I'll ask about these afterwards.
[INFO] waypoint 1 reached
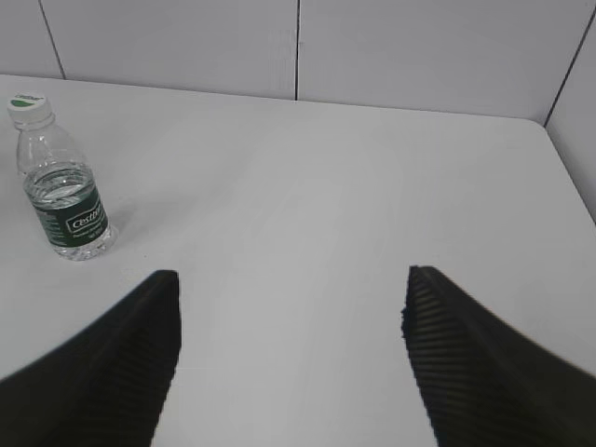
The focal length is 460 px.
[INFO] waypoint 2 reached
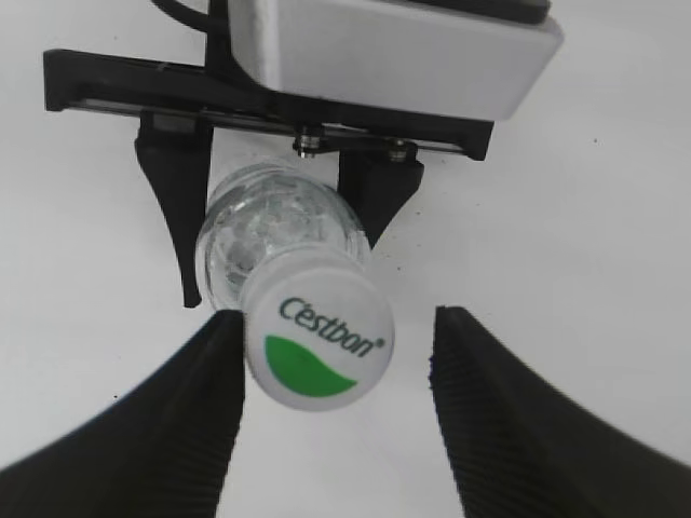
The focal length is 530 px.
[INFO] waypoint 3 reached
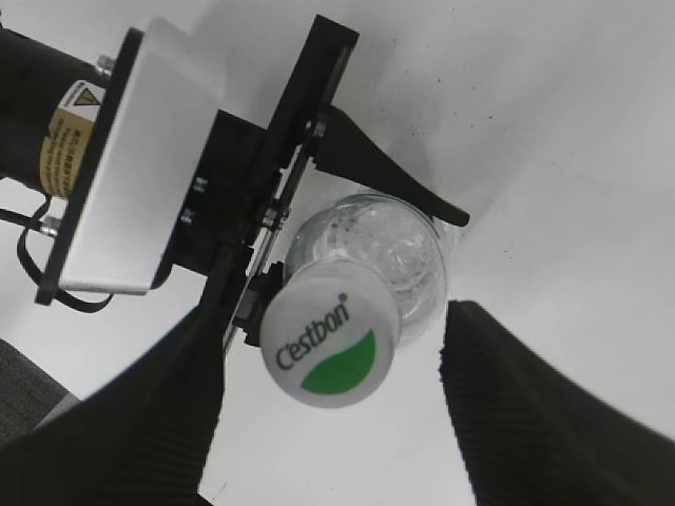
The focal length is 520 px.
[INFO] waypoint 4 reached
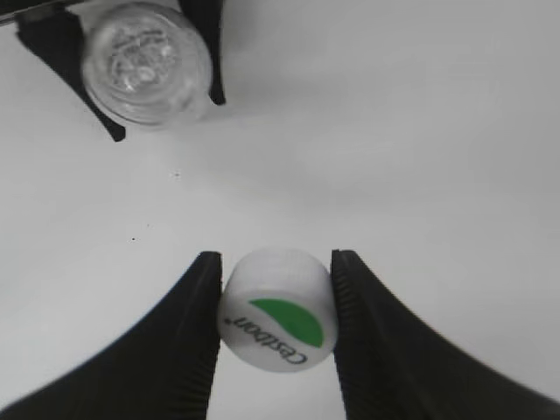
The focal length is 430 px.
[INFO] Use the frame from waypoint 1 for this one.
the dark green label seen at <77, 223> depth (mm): 445
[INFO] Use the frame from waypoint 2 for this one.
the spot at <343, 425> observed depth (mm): 289
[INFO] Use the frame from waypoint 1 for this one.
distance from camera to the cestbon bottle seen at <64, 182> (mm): 422
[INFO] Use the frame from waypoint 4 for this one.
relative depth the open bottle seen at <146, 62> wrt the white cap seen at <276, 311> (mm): 99
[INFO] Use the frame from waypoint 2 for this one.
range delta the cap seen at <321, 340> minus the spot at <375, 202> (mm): -93
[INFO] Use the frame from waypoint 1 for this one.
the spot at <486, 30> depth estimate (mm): 650
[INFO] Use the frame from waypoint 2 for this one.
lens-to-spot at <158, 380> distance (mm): 88
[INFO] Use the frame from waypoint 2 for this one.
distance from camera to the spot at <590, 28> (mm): 294
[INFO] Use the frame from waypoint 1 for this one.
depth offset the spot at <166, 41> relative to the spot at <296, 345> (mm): 305
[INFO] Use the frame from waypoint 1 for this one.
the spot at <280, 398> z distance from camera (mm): 378
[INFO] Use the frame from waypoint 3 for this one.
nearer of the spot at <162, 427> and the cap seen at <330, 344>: spot at <162, 427>
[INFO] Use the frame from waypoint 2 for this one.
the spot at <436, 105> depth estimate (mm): 112
